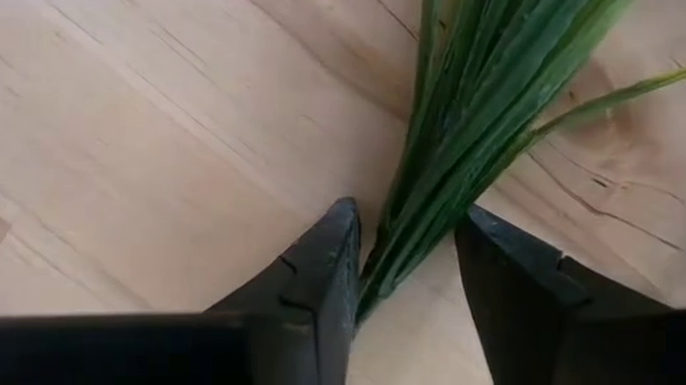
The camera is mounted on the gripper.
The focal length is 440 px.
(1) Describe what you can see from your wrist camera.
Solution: Two dark gripper fingers reach in from the bottom, on either side of a bunch of long green blades that looks like grass or a plant. The bunch fans out toward the top right, with one strand bending off to the right. Behind it is a pale wooden surface with visible grain, a knot and dark cracks.
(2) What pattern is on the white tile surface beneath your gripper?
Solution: It's not white tile; it's light wood with grain.
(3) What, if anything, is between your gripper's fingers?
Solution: A bundle of long, thin green leaves or stalks is between the fingers.
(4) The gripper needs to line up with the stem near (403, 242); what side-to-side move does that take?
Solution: Maybe 4 mm to the left.
